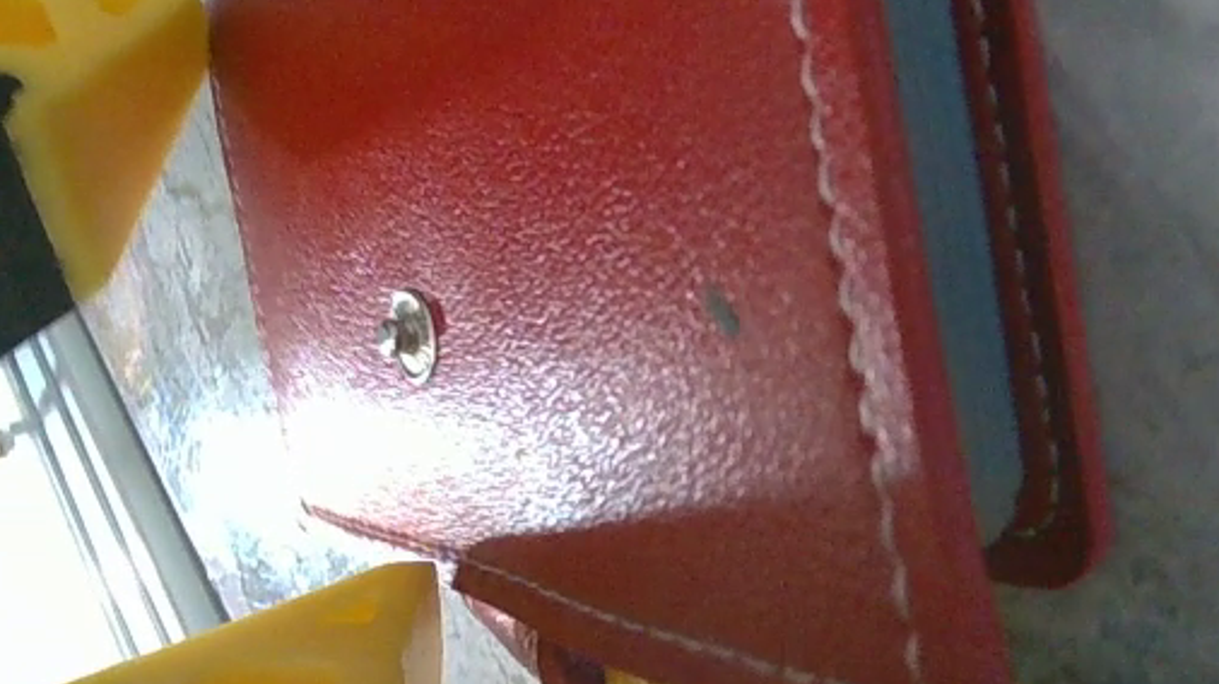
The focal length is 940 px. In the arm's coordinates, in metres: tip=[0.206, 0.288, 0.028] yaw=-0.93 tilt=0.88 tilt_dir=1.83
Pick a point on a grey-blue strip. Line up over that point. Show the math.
Grey-blue strip: at (911, 30)
Where the gripper would land: (522, 600)
Error right in the image ≈ 0.036 m
Error up in the image ≈ 0.053 m
Image right, in the arm's axes = (cos(yaw), sin(yaw)) = (cos(-0.93), sin(-0.93)) = (0.598, -0.802)
Image up, in the arm's axes = (-sin(yaw), cos(yaw)) = (0.802, 0.598)
Move = error right * image right + error up * image up = 0.036 * (0.598, -0.802) + 0.053 * (0.802, 0.598) = (0.064, 0.003) m
Goal = tip + move = (0.206, 0.288) + (0.064, 0.003) = (0.270, 0.291) m
Length of the move = sqrt(0.064^2 + 0.003^2) = 0.064 m
Lined up before the move (within 0.02 m)? 0.064 >= 0.02, so no
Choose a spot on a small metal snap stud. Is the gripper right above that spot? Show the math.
Small metal snap stud: at (410, 331)
Where the gripper would land: (522, 600)
Error right in the image ≈ -0.010 m
Error up in the image ≈ 0.027 m
Image right, in the arm's axes = (cos(yaw), sin(yaw)) = (cos(-0.93), sin(-0.93)) = (0.598, -0.802)
Image up, in the arm's axes = (-sin(yaw), cos(yaw)) = (0.802, 0.598)
Move = error right * image right + error up * image up = -0.010 * (0.598, -0.802) + 0.027 * (0.802, 0.598) = (0.016, 0.024) m
Goal = tip + move = (0.206, 0.288) + (0.016, 0.024) = (0.222, 0.312) m
Length of the move = sqrt(0.016^2 + 0.024^2) = 0.029 m
Lined up (within 0.02 m)? 0.029 >= 0.02, so no
